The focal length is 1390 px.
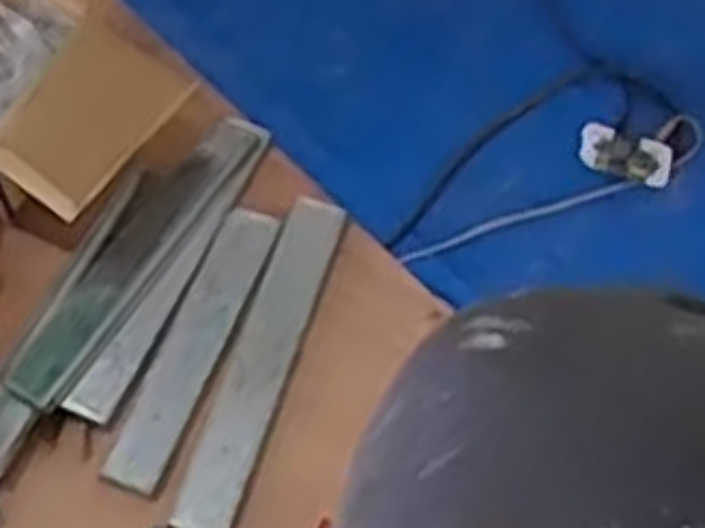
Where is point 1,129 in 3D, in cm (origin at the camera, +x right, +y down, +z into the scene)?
(-21.3, -8.2, 85.4)

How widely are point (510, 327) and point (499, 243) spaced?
135.4 cm

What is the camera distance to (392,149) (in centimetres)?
181.0

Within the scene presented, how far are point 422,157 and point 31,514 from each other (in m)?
1.059

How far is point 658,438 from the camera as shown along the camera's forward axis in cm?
30.8

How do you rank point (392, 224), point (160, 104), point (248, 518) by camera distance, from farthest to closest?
point (392, 224), point (160, 104), point (248, 518)

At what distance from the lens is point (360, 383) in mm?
857

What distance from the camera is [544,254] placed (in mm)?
1652

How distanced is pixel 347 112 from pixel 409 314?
1.009 metres

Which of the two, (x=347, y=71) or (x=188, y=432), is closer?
(x=188, y=432)

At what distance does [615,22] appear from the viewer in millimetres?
1815

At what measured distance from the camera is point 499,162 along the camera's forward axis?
1790 mm

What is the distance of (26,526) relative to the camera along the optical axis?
835 mm

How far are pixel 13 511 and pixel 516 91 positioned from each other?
3.700 ft

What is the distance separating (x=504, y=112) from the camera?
71.63 inches

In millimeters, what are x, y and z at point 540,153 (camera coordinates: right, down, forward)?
(241, -142, 1765)

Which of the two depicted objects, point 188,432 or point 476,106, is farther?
point 476,106

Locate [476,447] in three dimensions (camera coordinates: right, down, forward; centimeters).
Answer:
(2.8, 4.1, 31.3)

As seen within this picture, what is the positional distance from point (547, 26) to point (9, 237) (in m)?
1.093

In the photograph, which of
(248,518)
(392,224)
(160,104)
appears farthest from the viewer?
(392,224)

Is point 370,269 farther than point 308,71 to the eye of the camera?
No

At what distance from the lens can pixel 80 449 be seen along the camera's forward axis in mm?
853

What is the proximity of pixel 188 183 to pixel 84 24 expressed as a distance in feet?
0.404
